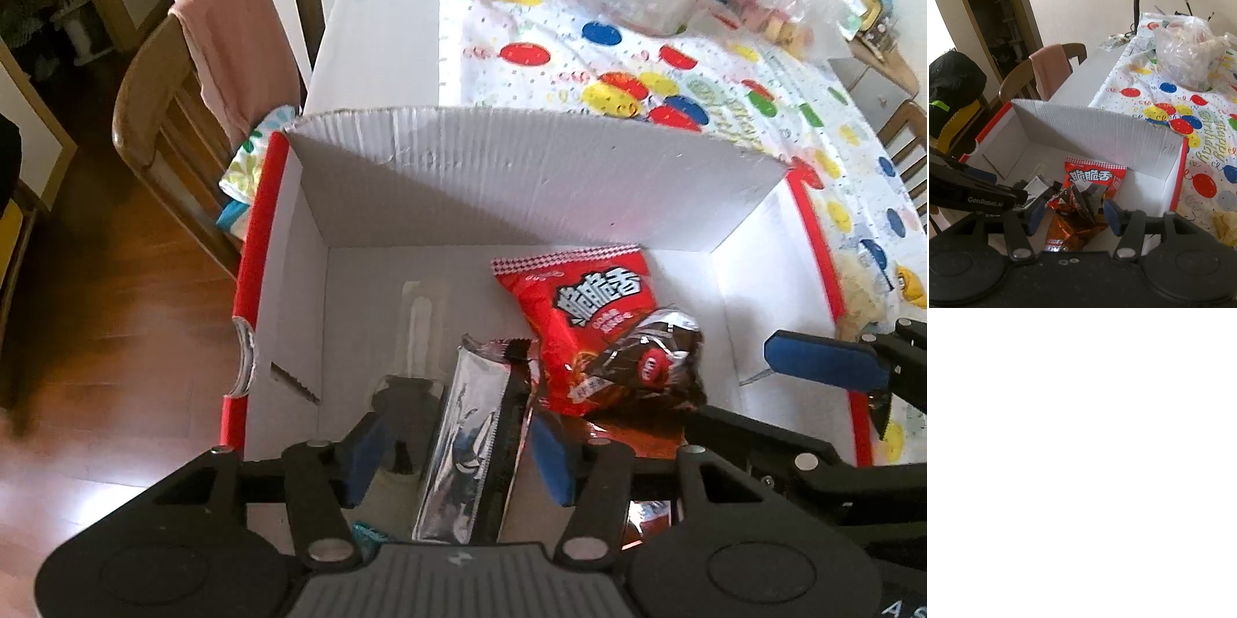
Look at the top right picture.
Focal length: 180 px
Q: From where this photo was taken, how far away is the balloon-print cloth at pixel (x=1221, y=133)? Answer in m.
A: 0.297 m
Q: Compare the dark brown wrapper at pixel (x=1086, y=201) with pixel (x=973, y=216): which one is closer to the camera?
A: Pixel (x=973, y=216)
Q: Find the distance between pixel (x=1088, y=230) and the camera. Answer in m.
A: 0.195 m
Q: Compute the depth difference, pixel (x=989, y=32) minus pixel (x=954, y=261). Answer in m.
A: 2.028 m
